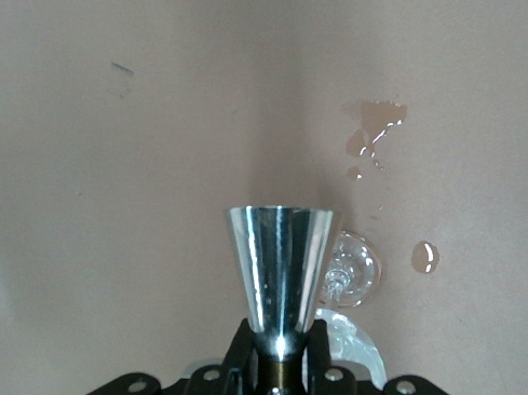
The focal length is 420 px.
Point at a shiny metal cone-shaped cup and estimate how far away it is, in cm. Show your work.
Pixel: (285, 243)
Opposite edges: (284, 207), (284, 361)
Size in pixels = 361 - 207 = 154 px
Actual size ≈ 4.9 cm
Depth = focal length * actual size / size in pixels = 420 * 4.9 / 154 = 13.4 cm
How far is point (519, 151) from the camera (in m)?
0.297
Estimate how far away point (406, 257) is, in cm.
33.4
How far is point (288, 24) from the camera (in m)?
0.300
